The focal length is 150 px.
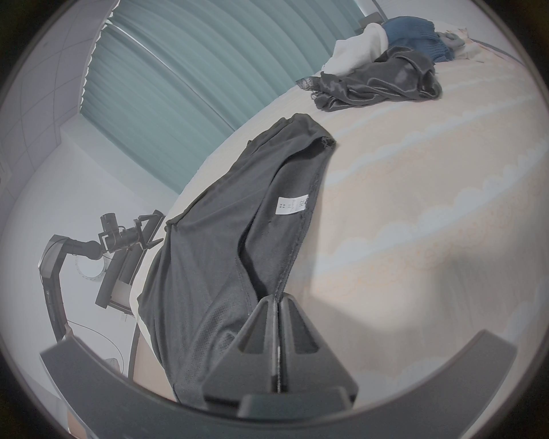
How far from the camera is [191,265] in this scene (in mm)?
209

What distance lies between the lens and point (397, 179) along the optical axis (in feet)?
0.279

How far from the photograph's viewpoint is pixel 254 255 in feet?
0.423

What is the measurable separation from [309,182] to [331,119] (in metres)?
0.137

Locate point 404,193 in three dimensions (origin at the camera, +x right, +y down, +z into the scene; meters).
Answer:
(0.087, -0.017, 0.077)

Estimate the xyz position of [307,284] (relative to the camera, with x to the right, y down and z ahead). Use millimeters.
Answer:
(22, 42, 90)

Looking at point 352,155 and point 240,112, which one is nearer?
point 352,155

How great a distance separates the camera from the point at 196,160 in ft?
5.920

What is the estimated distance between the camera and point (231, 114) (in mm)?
1315

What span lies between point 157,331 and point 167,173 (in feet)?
8.343

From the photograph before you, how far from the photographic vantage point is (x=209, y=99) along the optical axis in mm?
1171

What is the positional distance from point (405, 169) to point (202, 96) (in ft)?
5.934

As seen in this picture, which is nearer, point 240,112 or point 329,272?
point 329,272

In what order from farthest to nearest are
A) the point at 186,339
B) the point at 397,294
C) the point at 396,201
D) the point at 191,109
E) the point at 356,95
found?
the point at 191,109 → the point at 356,95 → the point at 186,339 → the point at 396,201 → the point at 397,294

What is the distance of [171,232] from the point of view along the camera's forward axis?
41.2 cm

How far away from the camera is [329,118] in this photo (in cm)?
20.0

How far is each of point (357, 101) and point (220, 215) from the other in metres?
0.275

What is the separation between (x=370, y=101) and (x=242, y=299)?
279 mm

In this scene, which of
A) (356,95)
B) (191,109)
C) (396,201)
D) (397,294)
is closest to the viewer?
(397,294)

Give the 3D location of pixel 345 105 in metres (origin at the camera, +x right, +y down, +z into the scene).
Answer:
(0.114, -0.182, 0.184)

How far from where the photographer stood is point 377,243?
0.247 feet

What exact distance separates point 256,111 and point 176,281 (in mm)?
1602

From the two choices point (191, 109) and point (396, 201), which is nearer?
point (396, 201)
